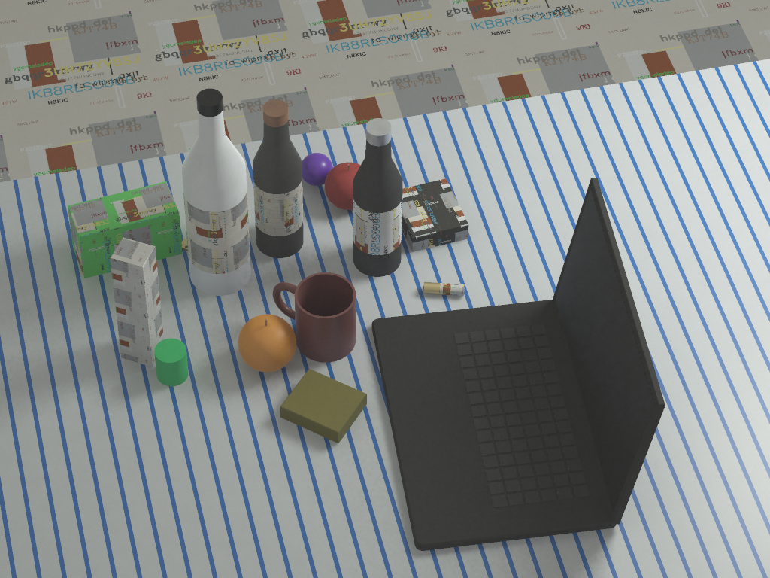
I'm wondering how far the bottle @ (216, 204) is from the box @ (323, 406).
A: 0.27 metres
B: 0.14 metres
A
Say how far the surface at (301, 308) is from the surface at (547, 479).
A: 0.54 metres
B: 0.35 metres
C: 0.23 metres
B
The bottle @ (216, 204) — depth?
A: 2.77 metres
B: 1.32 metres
A
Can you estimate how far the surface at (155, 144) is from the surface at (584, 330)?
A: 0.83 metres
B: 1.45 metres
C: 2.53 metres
B
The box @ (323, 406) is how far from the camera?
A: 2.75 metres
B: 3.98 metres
A
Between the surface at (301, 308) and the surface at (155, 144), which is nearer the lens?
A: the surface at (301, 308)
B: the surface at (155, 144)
A
